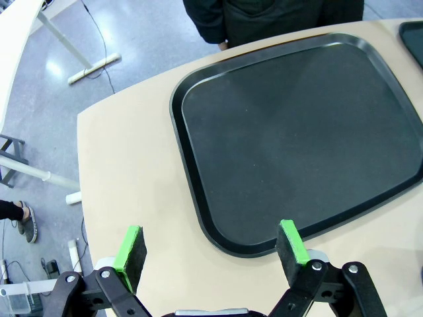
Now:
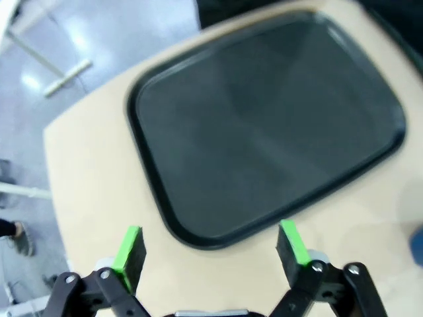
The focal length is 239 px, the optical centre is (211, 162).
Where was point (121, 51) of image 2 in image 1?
[151, 49]
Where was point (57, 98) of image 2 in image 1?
[81, 87]
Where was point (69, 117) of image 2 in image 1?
[106, 107]
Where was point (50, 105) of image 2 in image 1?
[73, 93]
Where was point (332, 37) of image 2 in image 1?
[372, 65]
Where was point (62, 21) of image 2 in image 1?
[94, 12]
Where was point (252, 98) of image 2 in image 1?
[295, 114]
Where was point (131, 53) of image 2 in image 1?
[161, 53]
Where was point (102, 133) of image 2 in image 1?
[141, 128]
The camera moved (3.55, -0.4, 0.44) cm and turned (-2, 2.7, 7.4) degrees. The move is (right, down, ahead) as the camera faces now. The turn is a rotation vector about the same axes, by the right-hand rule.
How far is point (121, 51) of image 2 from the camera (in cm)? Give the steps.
In image 1: (151, 49)
Lens distortion: too large to triangulate
Depth ~ 150.4 cm
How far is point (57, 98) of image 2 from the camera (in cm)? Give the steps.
In image 1: (81, 87)
Lens distortion: too large to triangulate
Depth ~ 154.6 cm
